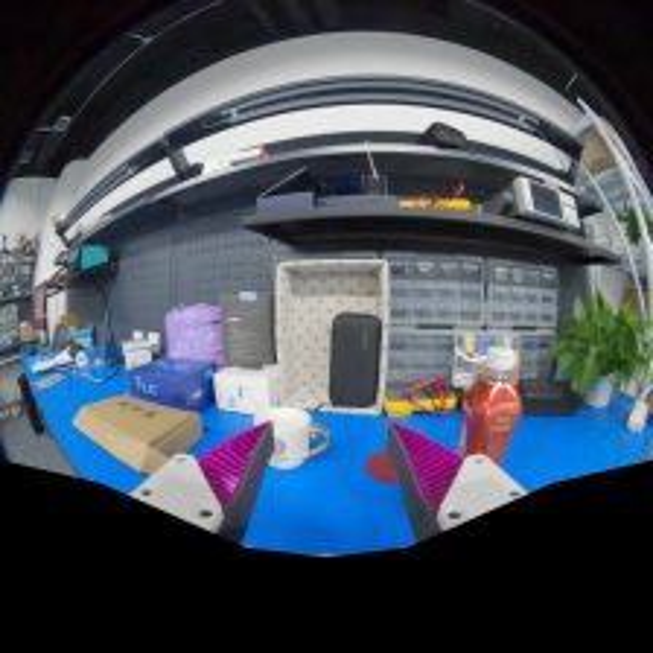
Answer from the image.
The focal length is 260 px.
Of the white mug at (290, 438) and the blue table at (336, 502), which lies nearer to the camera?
The blue table
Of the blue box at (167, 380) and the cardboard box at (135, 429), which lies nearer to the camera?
The cardboard box
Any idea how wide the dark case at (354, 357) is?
104 millimetres
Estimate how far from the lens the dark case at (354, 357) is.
557 millimetres
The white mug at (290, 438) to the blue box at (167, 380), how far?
326 millimetres
